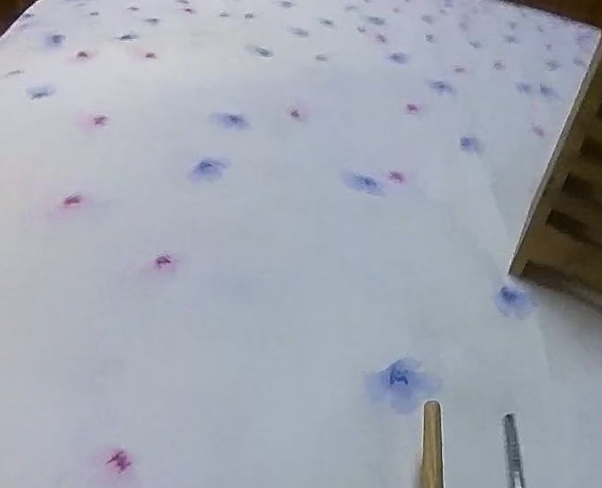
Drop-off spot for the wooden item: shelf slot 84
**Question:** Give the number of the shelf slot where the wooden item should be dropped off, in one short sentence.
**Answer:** The wooden item should go to shelf slot 84.

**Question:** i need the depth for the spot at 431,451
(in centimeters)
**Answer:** Looks like 12.8 centimetres.

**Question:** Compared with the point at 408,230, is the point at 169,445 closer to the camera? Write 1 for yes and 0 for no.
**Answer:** 1

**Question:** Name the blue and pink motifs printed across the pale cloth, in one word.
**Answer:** Flowers

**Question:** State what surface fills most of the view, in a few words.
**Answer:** A table-like surface with a pale patterned covering

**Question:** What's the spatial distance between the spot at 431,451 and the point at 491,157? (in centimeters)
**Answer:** About 16.5 centimetres, straight-line.

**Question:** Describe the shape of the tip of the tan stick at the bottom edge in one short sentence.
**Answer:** The tip of the tan stick is rounded.

